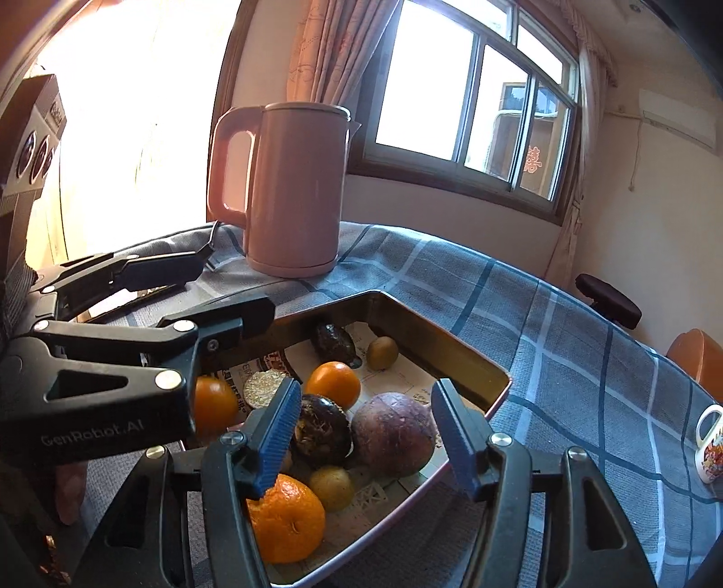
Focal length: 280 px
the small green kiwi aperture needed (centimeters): 3
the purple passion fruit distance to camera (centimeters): 13
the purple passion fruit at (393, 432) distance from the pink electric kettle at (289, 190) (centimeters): 30
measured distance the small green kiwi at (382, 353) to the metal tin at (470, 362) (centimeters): 7
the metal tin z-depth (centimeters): 20
